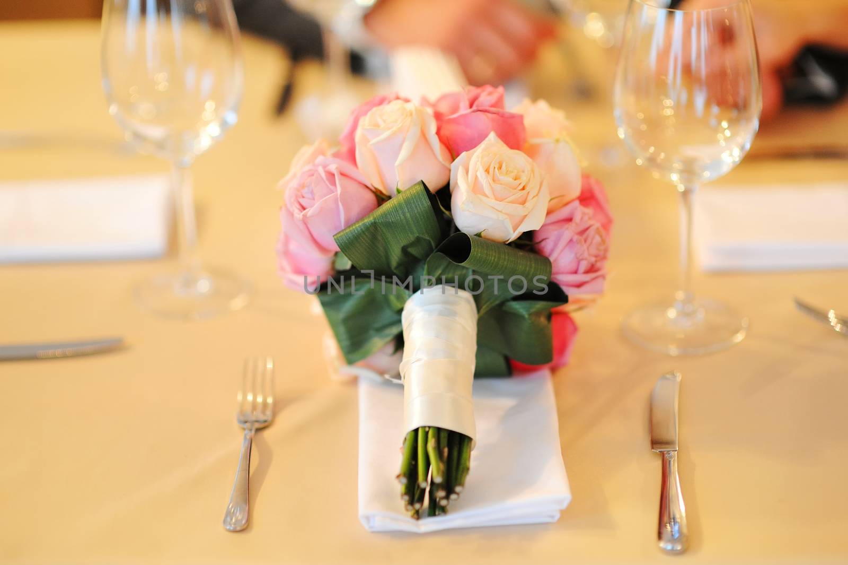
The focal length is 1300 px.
> How far back from the lens is the white satin ribbon?
about 78 cm
> How far does the camera sit from the silver fork at x=249, y=422?
about 86 cm
> What's the additional depth of the spot at x=224, y=262 compared with the silver knife at x=669, y=454?
about 28 cm
> Which of these two is further from the camera: the spot at x=635, y=206, the folded white napkin at x=496, y=457?
the spot at x=635, y=206
> How far off is the bouquet stem bundle from whoever took this picture?
about 74 cm
> From the bridal bouquet at x=446, y=256, how far is the white satin ribbon at x=439, y=361?
about 7 cm
> distance camera the bridal bouquet
about 81 cm
> The spot at x=226, y=268 or the spot at x=34, y=440: which one is farther away from the camera?
the spot at x=226, y=268
